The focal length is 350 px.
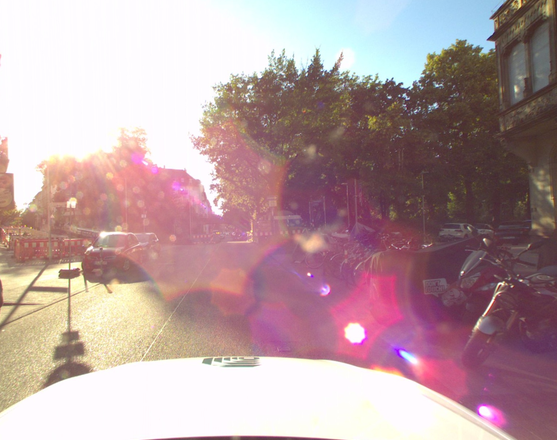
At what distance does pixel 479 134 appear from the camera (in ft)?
121

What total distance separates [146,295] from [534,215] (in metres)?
14.5

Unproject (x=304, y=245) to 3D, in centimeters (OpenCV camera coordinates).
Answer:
(89, 98, 1416)

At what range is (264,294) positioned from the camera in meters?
7.88

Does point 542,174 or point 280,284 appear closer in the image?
point 280,284

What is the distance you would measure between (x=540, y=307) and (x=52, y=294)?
31.5 ft

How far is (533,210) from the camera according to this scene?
14840mm

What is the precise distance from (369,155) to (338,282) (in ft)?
72.6

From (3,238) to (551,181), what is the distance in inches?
1533

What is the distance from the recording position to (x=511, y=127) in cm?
1416

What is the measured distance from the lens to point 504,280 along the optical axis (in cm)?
389

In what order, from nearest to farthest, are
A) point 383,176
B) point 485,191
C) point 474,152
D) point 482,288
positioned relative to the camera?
1. point 482,288
2. point 383,176
3. point 474,152
4. point 485,191

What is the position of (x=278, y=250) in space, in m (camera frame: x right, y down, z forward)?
(-0.18, 1.82, 21.29)

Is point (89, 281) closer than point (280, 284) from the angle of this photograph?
No

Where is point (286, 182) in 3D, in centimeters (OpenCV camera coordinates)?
(51, -397, 3800)

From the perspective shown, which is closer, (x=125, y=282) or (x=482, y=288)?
(x=482, y=288)

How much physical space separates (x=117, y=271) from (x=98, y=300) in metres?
5.84

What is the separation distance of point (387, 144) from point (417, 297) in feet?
90.8

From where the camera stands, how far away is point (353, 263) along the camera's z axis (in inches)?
319

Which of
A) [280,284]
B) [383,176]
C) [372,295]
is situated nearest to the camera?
[372,295]

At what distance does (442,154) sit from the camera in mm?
36755

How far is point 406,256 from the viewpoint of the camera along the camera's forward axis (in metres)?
5.68

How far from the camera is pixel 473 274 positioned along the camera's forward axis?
189 inches
